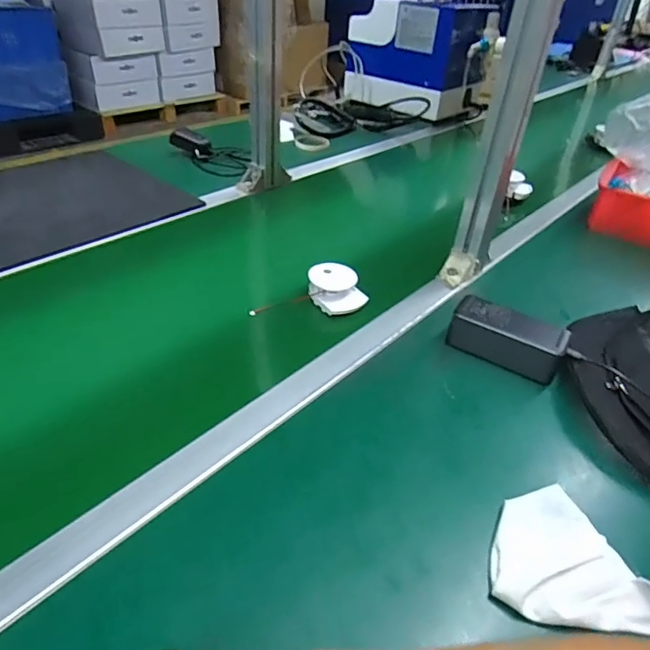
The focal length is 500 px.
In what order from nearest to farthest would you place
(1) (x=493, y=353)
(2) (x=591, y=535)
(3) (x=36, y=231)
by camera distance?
(2) (x=591, y=535) < (1) (x=493, y=353) < (3) (x=36, y=231)

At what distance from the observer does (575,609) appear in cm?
37.3

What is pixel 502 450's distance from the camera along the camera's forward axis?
515 millimetres

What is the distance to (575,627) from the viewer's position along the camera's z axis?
365mm

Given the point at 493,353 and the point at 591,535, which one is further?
the point at 493,353

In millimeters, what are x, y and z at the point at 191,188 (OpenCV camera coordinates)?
(-250, -256, 942)

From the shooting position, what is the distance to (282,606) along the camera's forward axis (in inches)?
14.37

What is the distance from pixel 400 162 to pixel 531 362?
1.026m

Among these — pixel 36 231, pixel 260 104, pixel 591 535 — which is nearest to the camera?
pixel 591 535

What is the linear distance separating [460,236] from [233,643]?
583 millimetres

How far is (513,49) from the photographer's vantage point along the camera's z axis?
1.941 ft

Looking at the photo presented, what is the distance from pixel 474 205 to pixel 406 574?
1.643ft

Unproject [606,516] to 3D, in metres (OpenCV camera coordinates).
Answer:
(0.259, 0.176, 0.463)

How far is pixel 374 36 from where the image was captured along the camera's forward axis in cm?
140.1

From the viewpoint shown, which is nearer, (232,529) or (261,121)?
(232,529)

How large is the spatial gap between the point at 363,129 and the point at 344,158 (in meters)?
0.125

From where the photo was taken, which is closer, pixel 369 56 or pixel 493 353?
pixel 493 353

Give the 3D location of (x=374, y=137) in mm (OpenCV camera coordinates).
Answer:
(129, -492, 1325)

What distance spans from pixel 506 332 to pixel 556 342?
0.053 metres

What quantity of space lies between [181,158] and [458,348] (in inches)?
29.07

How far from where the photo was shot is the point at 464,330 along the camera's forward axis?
60.0 cm

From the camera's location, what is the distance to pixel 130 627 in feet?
1.133

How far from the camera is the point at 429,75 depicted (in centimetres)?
133.5
